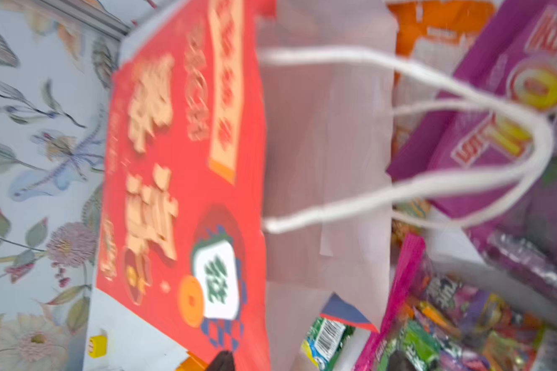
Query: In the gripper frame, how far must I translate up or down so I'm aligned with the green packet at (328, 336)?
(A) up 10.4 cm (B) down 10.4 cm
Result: B
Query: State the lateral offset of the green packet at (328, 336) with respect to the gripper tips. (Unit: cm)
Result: Right 1.4 cm
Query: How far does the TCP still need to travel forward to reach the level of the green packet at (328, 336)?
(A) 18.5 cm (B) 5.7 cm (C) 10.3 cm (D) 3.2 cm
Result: C
